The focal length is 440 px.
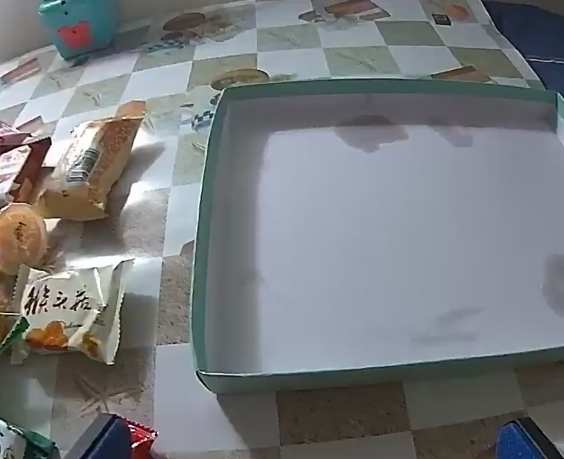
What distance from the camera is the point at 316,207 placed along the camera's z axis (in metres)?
0.289

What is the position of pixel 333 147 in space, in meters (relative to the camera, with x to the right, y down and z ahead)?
(0.038, -0.062, 0.326)

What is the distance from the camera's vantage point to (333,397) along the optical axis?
21.2cm

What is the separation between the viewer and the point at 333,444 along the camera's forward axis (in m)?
0.197

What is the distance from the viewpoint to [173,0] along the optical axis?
0.515 m

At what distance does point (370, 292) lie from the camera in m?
0.247

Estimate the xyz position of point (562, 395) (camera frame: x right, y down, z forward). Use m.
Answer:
(0.157, 0.089, 0.196)

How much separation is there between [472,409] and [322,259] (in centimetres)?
12.4

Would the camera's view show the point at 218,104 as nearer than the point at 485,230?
No

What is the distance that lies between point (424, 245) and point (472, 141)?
4.75 inches

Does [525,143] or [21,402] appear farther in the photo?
[525,143]

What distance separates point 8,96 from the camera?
454mm

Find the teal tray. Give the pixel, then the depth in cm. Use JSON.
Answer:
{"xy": [207, 185], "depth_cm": 27.9}

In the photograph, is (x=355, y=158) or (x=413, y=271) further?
(x=355, y=158)

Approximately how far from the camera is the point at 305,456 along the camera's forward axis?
0.194 meters

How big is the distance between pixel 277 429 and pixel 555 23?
2.066 ft

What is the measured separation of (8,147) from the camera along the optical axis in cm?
33.7
